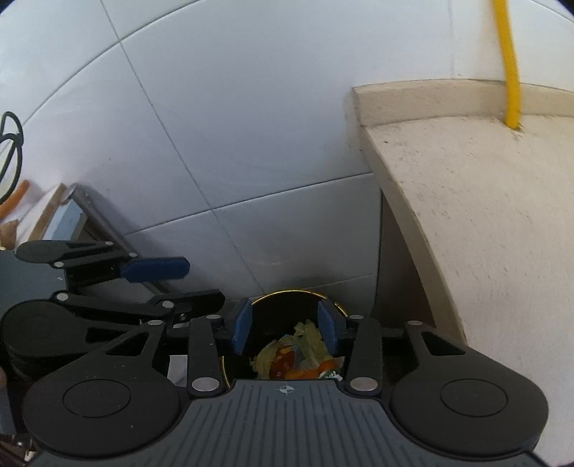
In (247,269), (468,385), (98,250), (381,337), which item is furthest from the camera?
(247,269)

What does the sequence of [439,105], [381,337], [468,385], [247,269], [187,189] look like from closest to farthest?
[468,385]
[381,337]
[439,105]
[187,189]
[247,269]

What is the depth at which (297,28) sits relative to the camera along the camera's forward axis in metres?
0.19

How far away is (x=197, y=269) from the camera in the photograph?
451 mm

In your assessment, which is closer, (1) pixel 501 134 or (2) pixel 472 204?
(2) pixel 472 204

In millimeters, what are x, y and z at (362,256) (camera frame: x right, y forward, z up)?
(124, 441, -24)

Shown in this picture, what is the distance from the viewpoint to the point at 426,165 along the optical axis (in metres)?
0.21

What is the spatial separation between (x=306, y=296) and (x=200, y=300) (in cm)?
31.1

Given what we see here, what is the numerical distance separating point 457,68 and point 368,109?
12.9 centimetres

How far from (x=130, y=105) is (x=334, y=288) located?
0.46m

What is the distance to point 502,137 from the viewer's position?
213 millimetres

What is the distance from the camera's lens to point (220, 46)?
0.662 ft

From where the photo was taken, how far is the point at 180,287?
0.48 meters

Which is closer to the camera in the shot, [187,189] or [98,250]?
[98,250]

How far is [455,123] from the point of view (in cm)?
24.2

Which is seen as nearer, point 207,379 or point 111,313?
point 207,379

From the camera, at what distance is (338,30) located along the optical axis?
0.19 m

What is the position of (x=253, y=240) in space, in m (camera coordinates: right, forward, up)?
(-0.054, 0.404, 0.002)

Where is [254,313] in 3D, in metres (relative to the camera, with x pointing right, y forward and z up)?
(-0.063, 0.477, -0.131)

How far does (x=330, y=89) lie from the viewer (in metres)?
0.24

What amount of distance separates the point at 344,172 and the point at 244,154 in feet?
0.41

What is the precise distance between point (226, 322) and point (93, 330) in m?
0.06

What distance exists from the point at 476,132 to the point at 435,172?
4.25 inches
